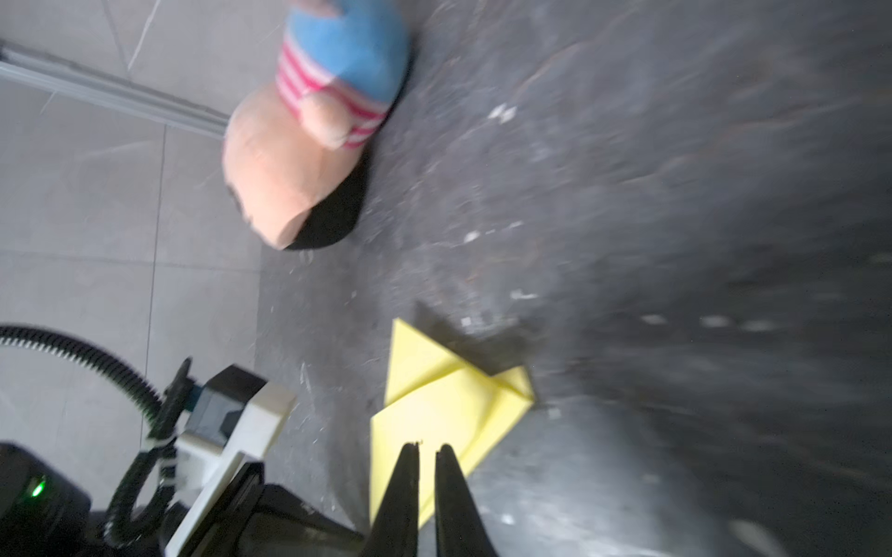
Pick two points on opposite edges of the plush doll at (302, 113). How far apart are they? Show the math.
Actual span: about 7.9 cm
Opposite edges: (249, 95), (369, 136)
Span in pixels = sqrt((369 - 249)^2 + (136 - 95)^2) = 127 px
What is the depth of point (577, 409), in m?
0.11
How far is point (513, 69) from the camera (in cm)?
13.6
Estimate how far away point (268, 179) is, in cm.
19.6
